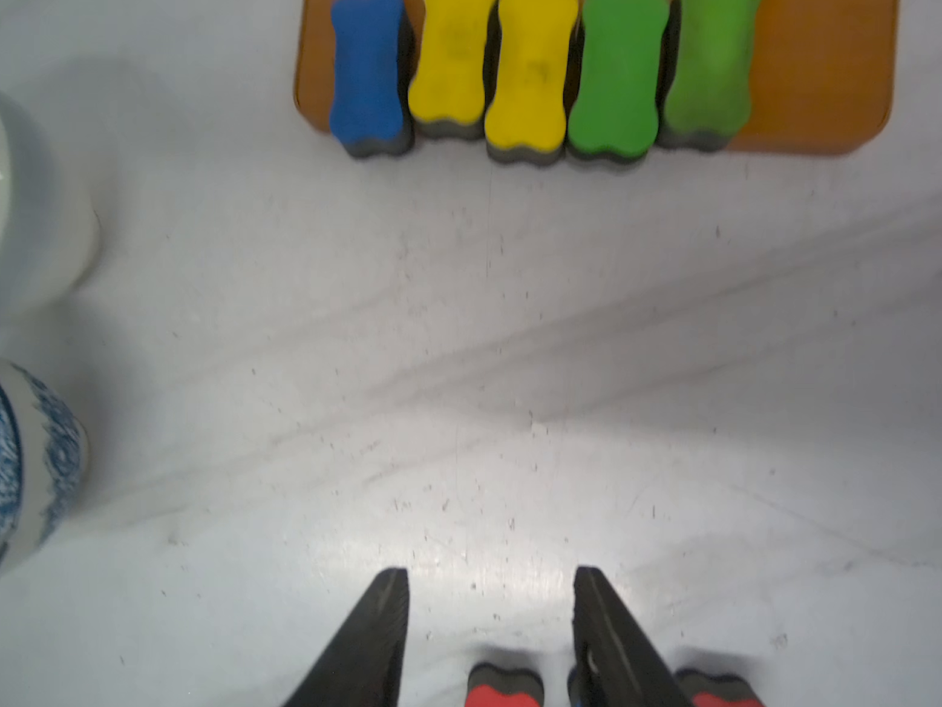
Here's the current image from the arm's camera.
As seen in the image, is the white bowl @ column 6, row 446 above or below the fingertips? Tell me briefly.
The white bowl @ column 6, row 446 appears above the fingertips in the image.
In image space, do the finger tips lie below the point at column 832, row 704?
No.
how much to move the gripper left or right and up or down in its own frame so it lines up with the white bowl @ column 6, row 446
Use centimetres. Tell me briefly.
Move 21.0 centimetres left and 2.2 centimetres down.
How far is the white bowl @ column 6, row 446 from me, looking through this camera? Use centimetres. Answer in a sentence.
From where the picture was taken, the white bowl @ column 6, row 446 is about 17.6 centimetres away.
